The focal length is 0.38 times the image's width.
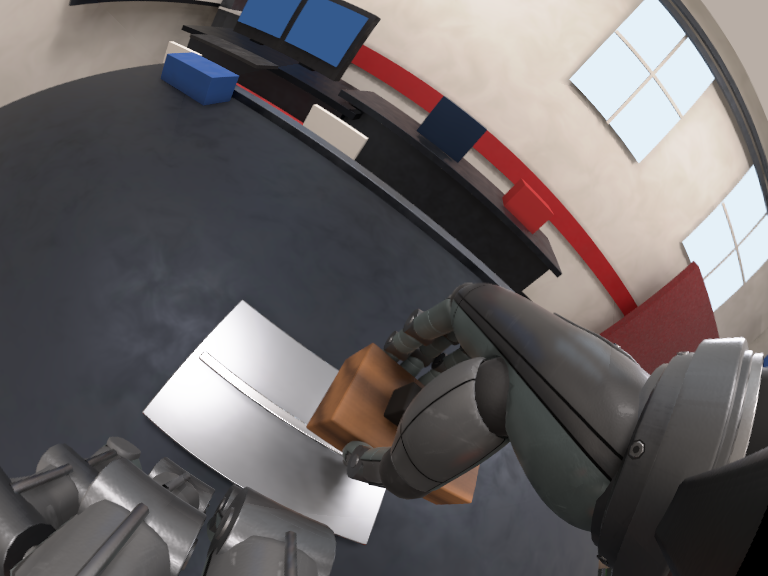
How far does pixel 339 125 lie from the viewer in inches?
44.48

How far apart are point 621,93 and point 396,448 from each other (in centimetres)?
287.9

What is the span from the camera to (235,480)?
0.20 meters

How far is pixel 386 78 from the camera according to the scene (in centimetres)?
205.2

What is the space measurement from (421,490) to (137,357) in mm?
296

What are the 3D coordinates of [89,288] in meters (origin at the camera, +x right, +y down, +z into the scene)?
(-0.336, 0.001, 0.213)

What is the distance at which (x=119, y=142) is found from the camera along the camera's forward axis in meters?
0.33

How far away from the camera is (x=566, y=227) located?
2312mm

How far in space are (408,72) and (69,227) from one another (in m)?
2.53

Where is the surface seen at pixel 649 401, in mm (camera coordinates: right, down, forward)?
(54, 23, 39)

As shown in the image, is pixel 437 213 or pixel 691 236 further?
pixel 691 236

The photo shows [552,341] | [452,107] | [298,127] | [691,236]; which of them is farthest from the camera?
[691,236]

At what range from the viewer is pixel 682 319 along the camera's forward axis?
75.22 inches

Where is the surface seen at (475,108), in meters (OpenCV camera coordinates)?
(0.760, -1.490, 2.036)

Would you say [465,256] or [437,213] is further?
[437,213]

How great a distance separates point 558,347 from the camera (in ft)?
0.22

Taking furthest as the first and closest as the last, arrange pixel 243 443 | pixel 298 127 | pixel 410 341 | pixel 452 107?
pixel 452 107
pixel 298 127
pixel 243 443
pixel 410 341

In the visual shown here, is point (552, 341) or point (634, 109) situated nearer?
point (552, 341)

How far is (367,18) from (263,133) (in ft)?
4.31

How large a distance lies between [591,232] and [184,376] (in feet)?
10.00

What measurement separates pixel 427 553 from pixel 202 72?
1008mm

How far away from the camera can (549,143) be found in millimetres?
1991

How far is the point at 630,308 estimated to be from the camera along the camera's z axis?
2.48m
